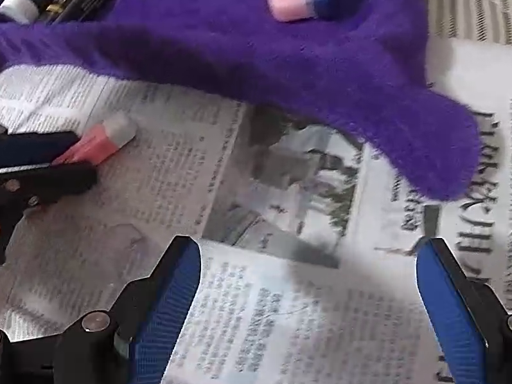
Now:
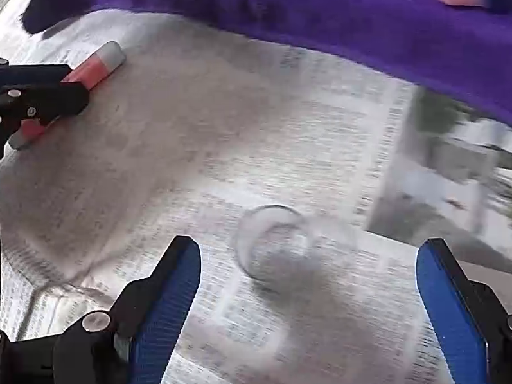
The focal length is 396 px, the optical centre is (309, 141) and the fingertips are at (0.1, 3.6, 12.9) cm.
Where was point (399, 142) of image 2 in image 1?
[231, 157]
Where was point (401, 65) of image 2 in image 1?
[232, 88]
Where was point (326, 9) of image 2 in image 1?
[166, 50]
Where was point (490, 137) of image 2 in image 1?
[314, 143]
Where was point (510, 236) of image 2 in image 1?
[331, 233]
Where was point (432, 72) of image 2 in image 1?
[257, 91]
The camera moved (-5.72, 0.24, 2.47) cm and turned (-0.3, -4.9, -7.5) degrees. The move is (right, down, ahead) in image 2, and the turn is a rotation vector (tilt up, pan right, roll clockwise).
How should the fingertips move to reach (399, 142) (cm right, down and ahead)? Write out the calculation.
In image 1: (231, 157)
Lens distortion: small
With the camera's turn undone = (231, 157) rotated by (0.3, 4.9, 7.5) degrees = (264, 147)
Parallax in x = 264 - 399 = -135 px
Pixels from centre = 264 - 309 = -45 px
Depth = (focal length * move right - pixels from centre * move ahead) / parallax = (396 * (-5.72) - (-45) * 2.47) / (-135) = (-2265.12 - (-111.15)) / (-135) = -2153.97 / (-135) = 16.0 cm
Right of the camera = (x - centre x) * depth / focal length = (399 - 309) * 16.0 / 396 = 3.6 cm
Down from the camera = (y - centre y) * depth / focal length = (142 - 141) * 16.0 / 396 = 0.0 cm
From the fingertips = (right, down, depth) - fingertips = (3.6, 0.0, 16.0) - (0.1, 3.6, 12.9) = (3.5, -3.6, 3.1) cm
Would closing now pinch that exact spot? no
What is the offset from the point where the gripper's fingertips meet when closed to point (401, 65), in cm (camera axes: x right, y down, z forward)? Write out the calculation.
In image 1: (232, 88)
Lens distortion: small
With the camera's turn undone = (232, 88) rotated by (0.3, 4.9, 7.5) degrees = (274, 79)
Parallax in x = 274 - 401 = -127 px
Pixels from centre = 274 - 309 = -35 px
Depth = (focal length * move right - pixels from centre * move ahead) / parallax = (396 * (-5.72) - (-35) * 2.47) / (-127) = (-2265.12 - (-86.45)) / (-127) = -2178.67 / (-127) = 17.2 cm
Right of the camera: about 4.2 cm
Down from the camera: about -3.4 cm
From the fingertips = (right, down, depth) - fingertips = (4.2, -3.4, 17.2) - (0.1, 3.6, 12.9) = (4.1, -7.0, 4.3) cm
Would closing now pinch that exact spot? no
